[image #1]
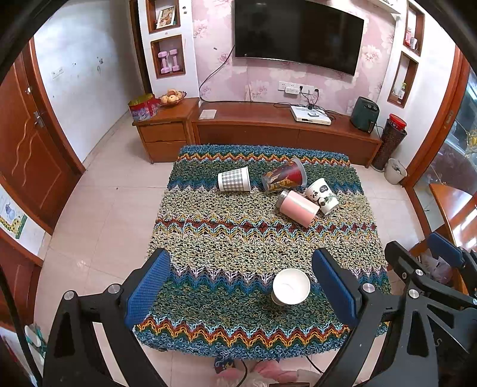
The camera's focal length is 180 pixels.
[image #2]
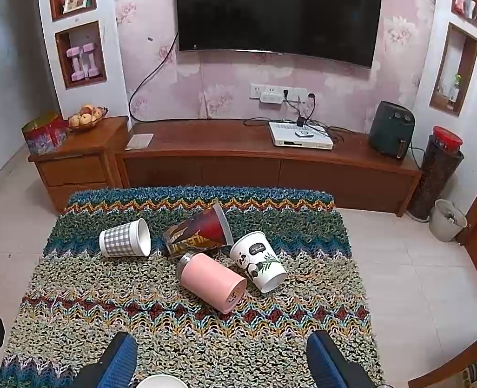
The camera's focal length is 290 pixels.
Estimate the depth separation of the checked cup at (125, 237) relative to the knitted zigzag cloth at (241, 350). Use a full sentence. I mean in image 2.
The depth gap between the knitted zigzag cloth at (241, 350) and the farther checked cup at (125, 237) is 3.9 inches.
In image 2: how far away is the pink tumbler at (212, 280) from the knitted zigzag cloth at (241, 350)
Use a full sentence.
As the crow flies, the knitted zigzag cloth at (241, 350) to the pink tumbler at (212, 280) is 4.5 inches.
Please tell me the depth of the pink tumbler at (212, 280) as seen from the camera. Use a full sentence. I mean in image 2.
The pink tumbler at (212, 280) lies at roughly 16.2 inches from the camera.
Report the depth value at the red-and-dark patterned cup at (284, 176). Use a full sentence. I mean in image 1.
The camera sees the red-and-dark patterned cup at (284, 176) at a depth of 19.1 inches.
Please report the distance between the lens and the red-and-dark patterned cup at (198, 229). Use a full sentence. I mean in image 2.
The scene depth at the red-and-dark patterned cup at (198, 229) is 19.2 inches.
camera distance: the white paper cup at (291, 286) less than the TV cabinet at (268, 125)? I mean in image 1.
yes
